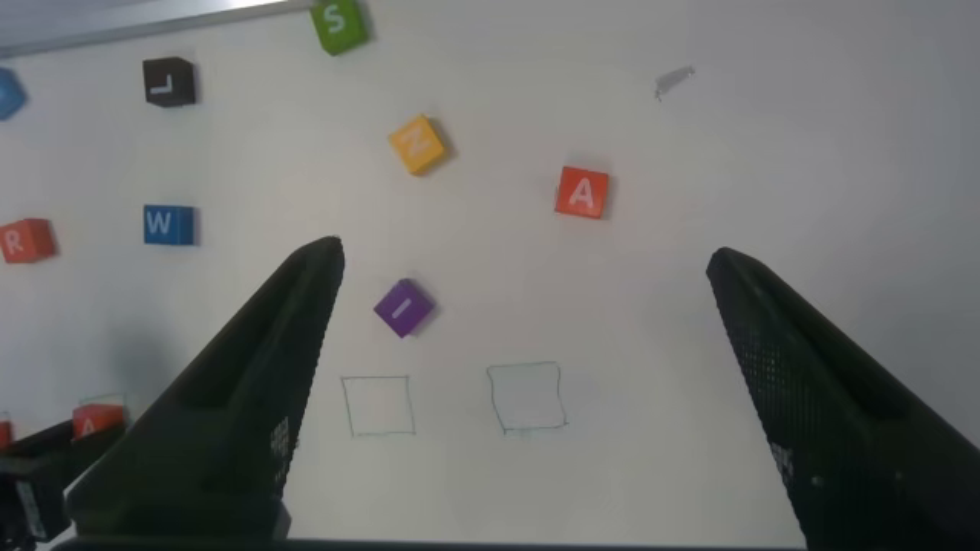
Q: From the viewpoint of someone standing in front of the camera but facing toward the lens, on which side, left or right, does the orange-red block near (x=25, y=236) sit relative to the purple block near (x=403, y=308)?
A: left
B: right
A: B
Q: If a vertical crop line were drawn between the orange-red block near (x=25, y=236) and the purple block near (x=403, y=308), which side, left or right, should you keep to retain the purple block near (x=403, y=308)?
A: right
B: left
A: A
